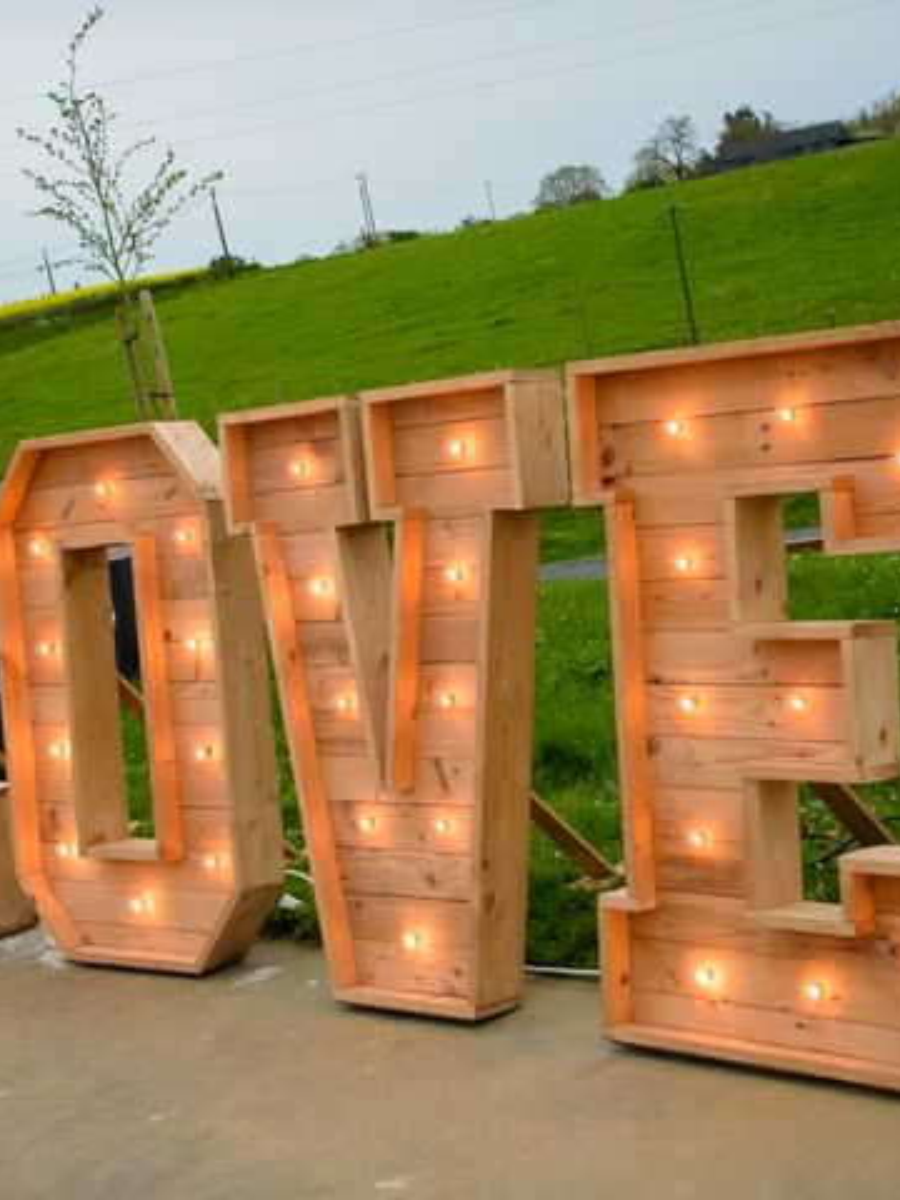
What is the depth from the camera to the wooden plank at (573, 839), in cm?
610.7
